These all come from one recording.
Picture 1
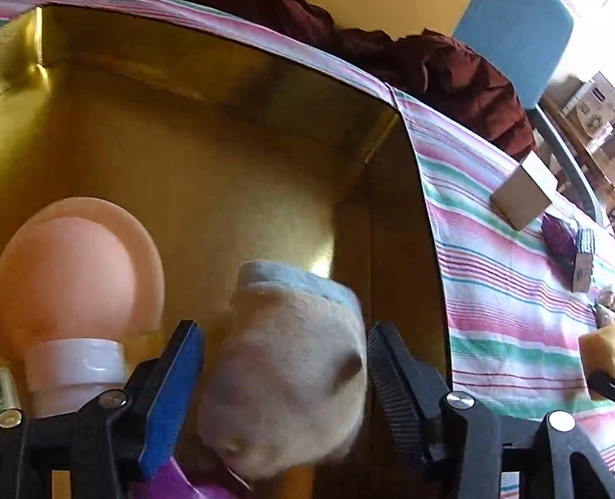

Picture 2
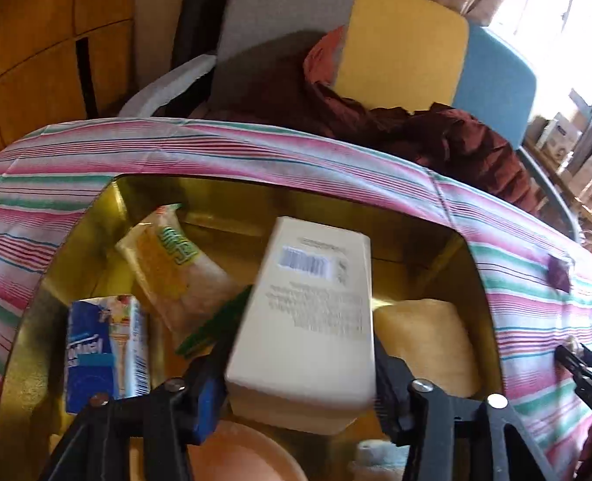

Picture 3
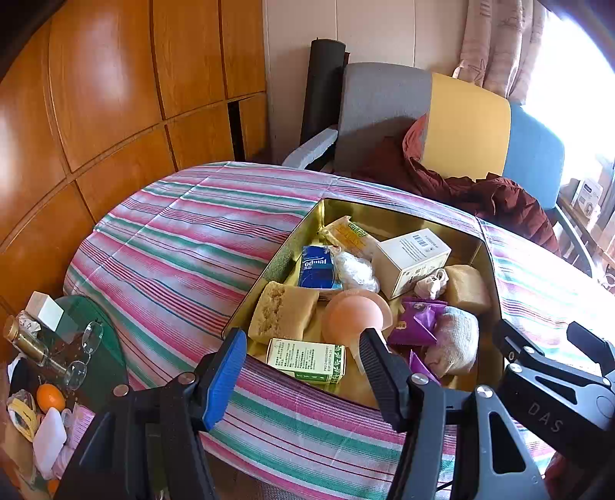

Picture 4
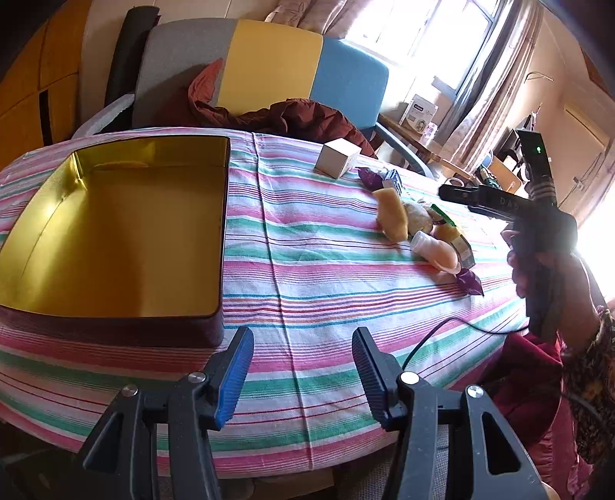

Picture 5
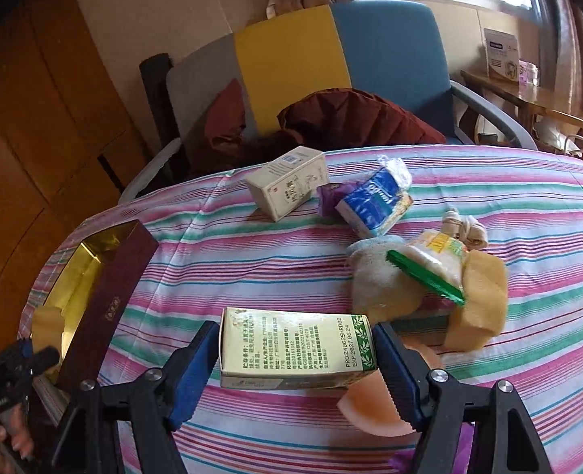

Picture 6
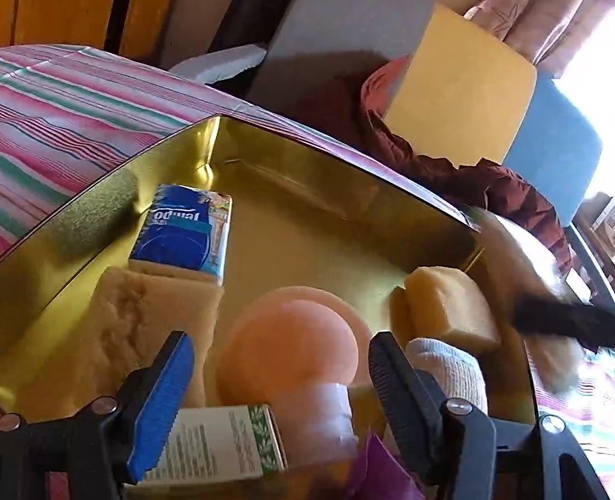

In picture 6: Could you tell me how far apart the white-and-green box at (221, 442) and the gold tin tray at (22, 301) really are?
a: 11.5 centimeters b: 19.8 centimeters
a
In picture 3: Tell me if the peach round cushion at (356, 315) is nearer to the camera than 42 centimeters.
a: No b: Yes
b
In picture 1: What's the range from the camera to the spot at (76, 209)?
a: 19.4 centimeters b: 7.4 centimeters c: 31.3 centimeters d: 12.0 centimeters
d
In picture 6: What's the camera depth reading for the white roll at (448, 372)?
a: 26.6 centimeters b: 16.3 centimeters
b
